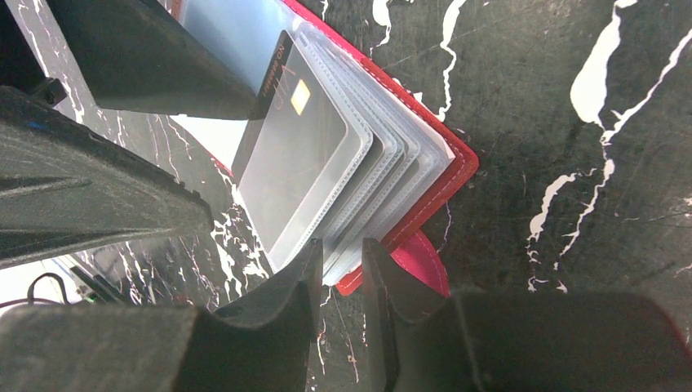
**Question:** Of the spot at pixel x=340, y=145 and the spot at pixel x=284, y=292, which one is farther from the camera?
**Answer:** I think the spot at pixel x=340, y=145.

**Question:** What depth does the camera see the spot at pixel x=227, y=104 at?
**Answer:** I'd say 162 mm.

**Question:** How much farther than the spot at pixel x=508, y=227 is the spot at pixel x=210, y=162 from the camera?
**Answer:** I'd say 92 mm.

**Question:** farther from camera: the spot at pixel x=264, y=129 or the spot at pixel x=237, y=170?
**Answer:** The spot at pixel x=237, y=170 is further.

